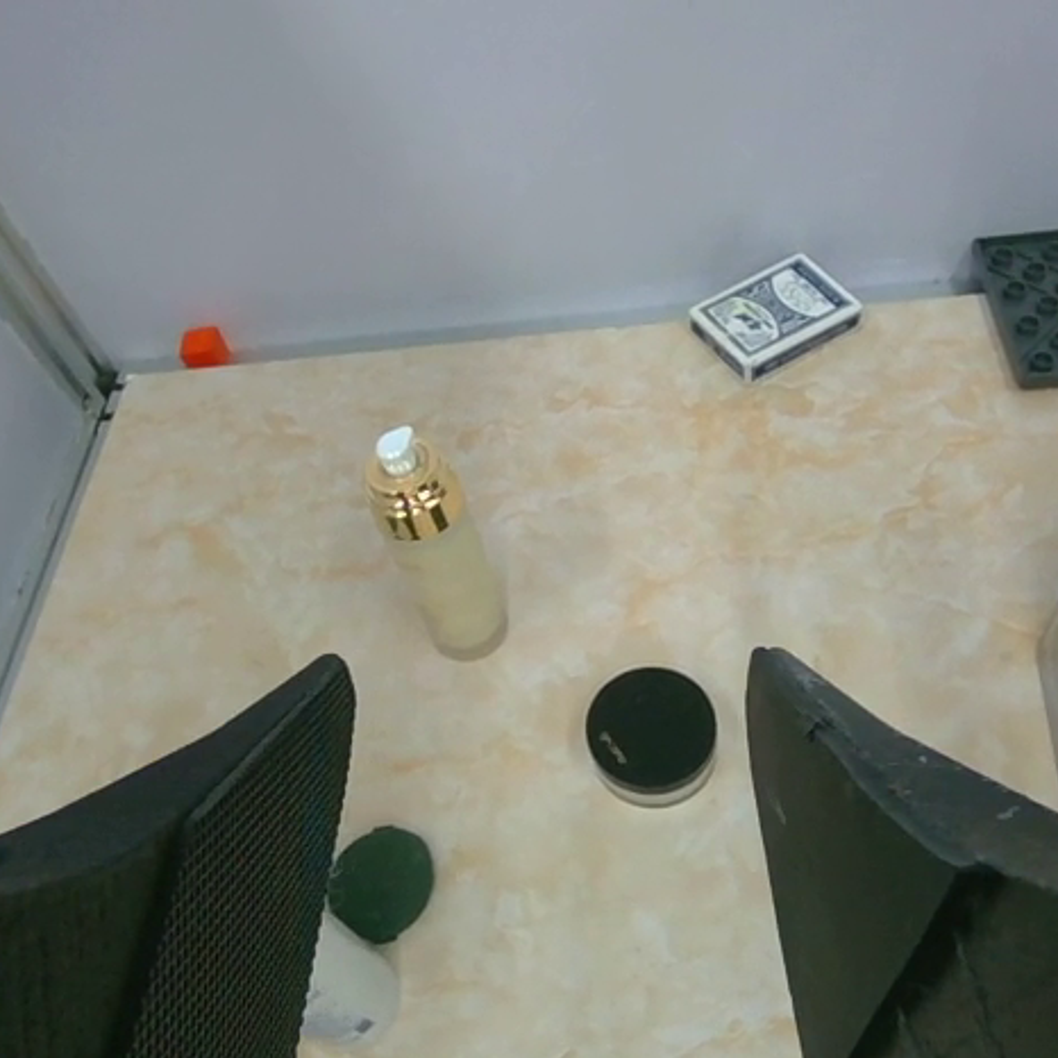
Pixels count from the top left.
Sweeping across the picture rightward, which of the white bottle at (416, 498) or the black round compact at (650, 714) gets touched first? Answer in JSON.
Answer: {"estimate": "the white bottle"}
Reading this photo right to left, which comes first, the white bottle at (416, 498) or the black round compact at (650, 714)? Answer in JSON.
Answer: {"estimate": "the black round compact"}
